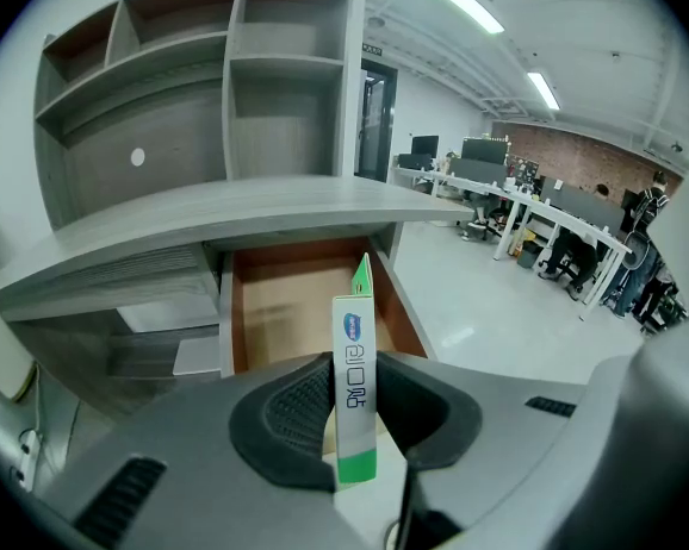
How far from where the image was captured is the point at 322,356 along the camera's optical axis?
10.3 centimetres

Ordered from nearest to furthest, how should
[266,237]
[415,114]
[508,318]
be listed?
[266,237] < [508,318] < [415,114]

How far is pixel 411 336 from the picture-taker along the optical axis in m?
0.18

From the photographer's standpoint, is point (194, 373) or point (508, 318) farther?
point (508, 318)

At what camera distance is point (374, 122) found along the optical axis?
269.8cm

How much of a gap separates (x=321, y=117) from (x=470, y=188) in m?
2.19

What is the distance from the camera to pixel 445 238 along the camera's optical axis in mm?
2057

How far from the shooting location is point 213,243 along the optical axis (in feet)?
0.53

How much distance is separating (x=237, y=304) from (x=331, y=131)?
17.96 inches

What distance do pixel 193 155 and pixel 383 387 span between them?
24.03 inches

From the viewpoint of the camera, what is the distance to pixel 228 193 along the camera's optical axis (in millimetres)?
198

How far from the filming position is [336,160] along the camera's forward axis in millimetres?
401

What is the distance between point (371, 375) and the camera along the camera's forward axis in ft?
0.32

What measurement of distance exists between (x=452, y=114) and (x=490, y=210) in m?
2.64

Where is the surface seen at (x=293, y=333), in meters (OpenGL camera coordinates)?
(-0.061, -0.071, -0.208)

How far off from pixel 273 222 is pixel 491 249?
2.68 m

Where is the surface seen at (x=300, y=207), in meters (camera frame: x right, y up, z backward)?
(-0.034, 0.052, -0.131)

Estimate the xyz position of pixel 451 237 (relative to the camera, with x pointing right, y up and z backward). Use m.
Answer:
(1.386, 0.481, -2.109)

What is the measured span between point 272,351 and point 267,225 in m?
0.15

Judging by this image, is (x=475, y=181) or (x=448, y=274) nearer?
(x=448, y=274)

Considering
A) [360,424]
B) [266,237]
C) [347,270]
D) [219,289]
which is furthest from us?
[347,270]

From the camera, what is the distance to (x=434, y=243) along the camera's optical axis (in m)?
1.91

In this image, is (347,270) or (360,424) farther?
(347,270)
